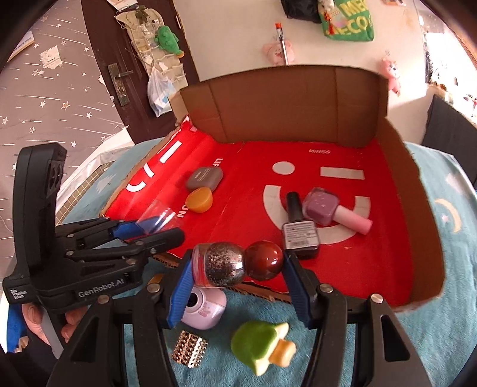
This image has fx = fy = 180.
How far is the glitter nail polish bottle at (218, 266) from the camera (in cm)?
10.8
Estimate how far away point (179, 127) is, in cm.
31.7
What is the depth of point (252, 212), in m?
0.22
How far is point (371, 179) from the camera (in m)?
0.20
